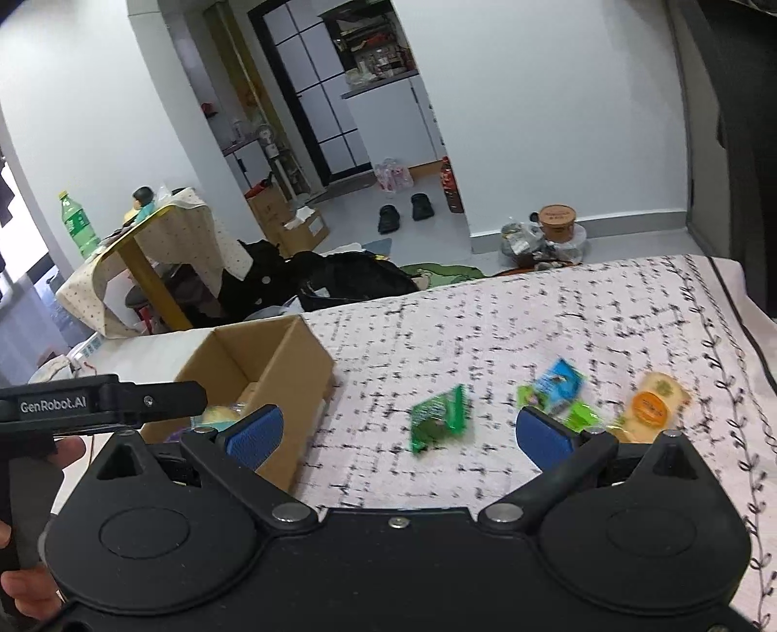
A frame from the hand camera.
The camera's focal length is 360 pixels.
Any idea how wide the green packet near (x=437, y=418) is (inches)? I'd say 1.5 inches.
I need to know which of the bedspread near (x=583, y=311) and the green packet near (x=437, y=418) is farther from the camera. Farther: the bedspread
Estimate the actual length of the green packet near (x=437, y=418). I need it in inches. Best guess, 2.2 inches.
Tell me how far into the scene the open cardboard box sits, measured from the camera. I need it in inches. 13.6 inches or so.
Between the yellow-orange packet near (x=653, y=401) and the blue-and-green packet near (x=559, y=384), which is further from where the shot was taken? The blue-and-green packet is the more distant one.
